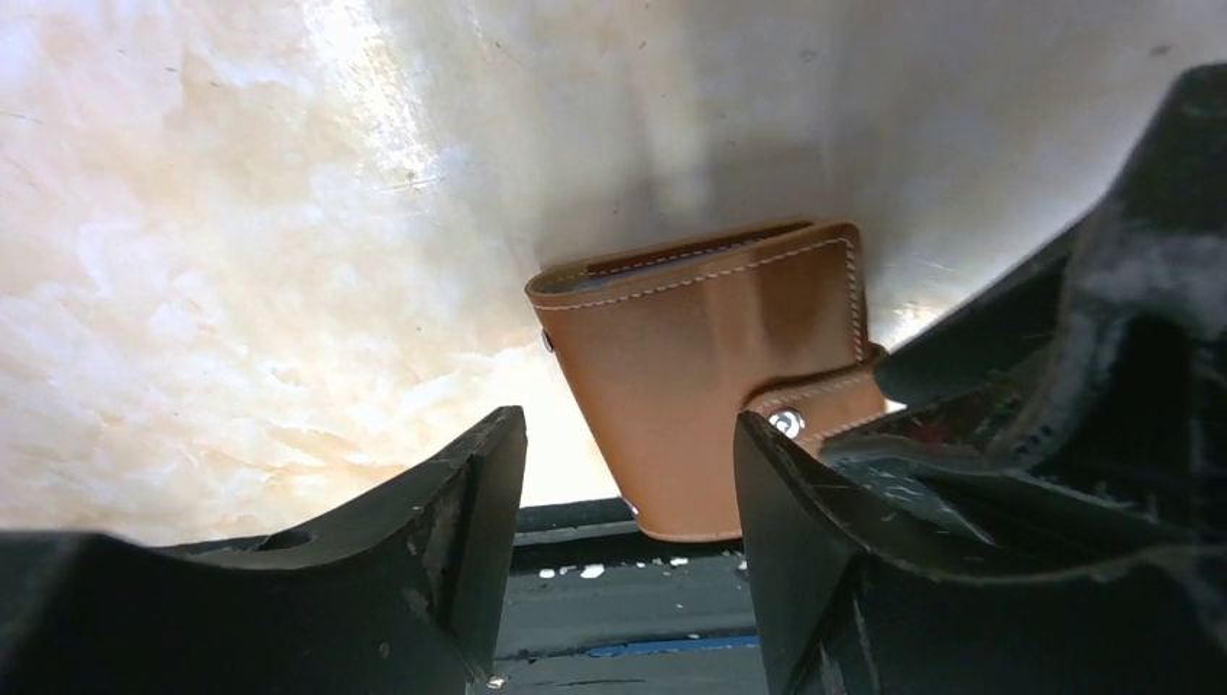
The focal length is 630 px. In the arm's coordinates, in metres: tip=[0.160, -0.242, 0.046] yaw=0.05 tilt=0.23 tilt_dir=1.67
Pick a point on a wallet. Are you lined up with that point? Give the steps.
Wallet: pixel (705, 329)
Where the gripper would land: (624, 378)
Error right in the picture ≈ 0.020 m
Error up in the picture ≈ 0.017 m
Picture right, in the arm's axes = (cos(yaw), sin(yaw)) = (cos(0.05), sin(0.05)) = (0.999, 0.050)
Picture up, in the arm's axes = (-sin(yaw), cos(yaw)) = (-0.050, 0.999)
Move = error right × picture right + error up × picture up = 0.020 × (0.999, 0.050) + 0.017 × (-0.050, 0.999) = (0.019, 0.018) m
Target = tip + move = (0.160, -0.242) + (0.019, 0.018) = (0.179, -0.224) m
Length of the move = √(0.019² + 0.018²) = 0.026 m
Lined up (within 0.02 m)? 0.026 ≥ 0.02, so no
